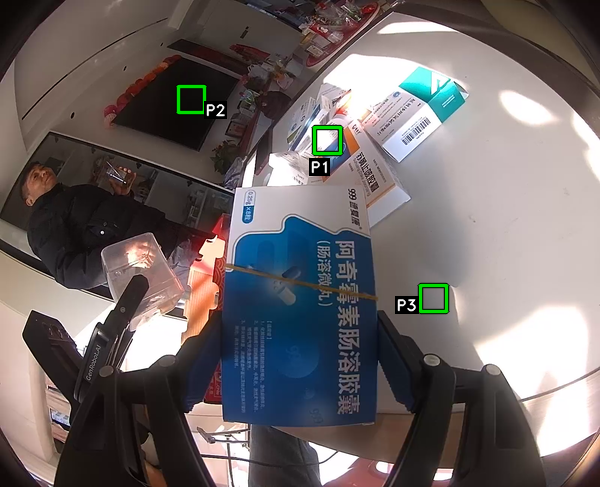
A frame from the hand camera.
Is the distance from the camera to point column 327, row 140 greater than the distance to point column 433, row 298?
Yes.
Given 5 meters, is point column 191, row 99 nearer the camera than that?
Yes.
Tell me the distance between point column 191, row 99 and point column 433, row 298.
3.108 meters.
